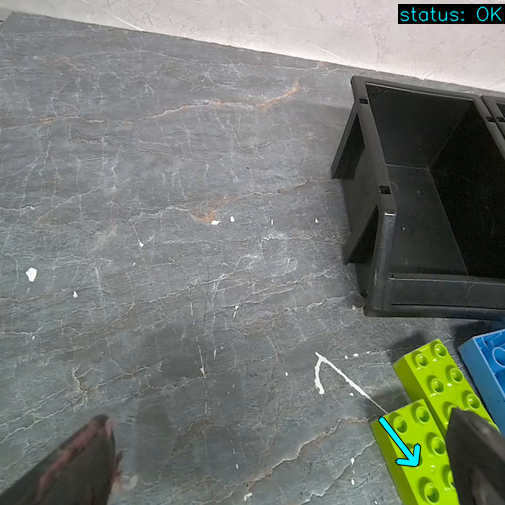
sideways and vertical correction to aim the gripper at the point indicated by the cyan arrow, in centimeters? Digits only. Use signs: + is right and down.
[+7.4, +9.7]
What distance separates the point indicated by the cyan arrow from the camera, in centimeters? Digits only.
18.9
